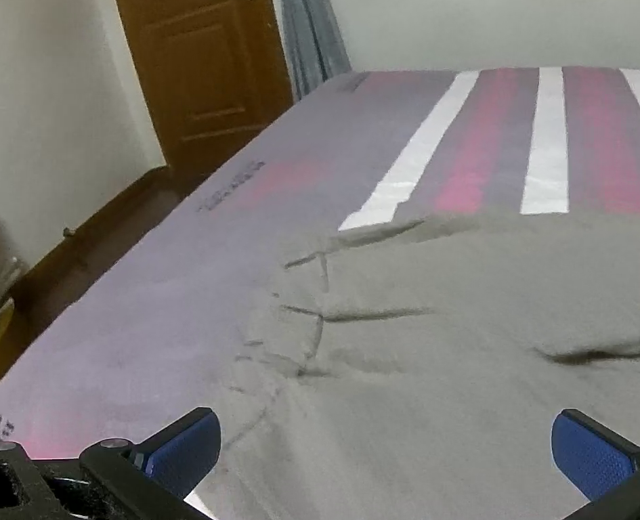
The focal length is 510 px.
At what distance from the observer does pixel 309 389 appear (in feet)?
1.293

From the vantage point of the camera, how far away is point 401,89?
1.119 metres

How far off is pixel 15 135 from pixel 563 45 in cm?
225.2

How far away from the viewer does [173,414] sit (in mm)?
414

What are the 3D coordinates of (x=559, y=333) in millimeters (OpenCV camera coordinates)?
(190, 58, 368)

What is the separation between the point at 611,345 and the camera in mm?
339

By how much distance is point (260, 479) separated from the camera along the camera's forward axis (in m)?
0.330

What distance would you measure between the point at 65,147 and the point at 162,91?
1.877 ft

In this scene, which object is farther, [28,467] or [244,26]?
[244,26]

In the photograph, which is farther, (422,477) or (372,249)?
(372,249)

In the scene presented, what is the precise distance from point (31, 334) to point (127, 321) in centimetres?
154.0

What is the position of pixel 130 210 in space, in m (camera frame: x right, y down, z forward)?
(-0.985, -0.263, 2.476)

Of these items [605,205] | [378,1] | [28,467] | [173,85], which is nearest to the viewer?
[28,467]

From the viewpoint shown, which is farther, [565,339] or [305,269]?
[305,269]

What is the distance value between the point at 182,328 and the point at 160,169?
235.3cm

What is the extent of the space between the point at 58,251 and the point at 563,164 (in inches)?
84.60

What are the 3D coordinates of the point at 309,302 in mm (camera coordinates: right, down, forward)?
(-11, 42, 492)

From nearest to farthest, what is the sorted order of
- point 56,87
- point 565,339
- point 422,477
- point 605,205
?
point 422,477 → point 565,339 → point 605,205 → point 56,87

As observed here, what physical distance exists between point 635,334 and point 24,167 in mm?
2285

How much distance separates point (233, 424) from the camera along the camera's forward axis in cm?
37.8

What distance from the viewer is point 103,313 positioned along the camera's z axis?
0.588m

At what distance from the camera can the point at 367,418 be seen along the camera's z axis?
0.357 m

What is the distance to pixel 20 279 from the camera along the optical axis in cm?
191.8
